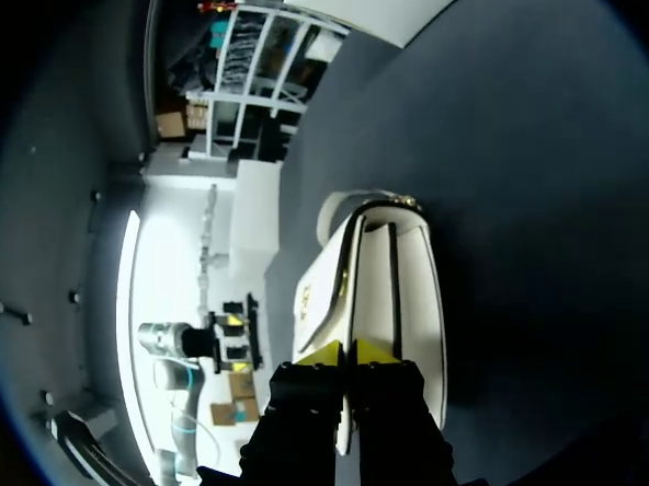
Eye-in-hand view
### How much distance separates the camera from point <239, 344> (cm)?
221.4cm.

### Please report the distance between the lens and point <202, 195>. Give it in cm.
328.5cm.

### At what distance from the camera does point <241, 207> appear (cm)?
65.1cm.

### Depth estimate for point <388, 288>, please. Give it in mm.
121mm.

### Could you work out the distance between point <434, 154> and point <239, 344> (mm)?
2562mm.

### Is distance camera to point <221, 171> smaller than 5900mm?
Yes.

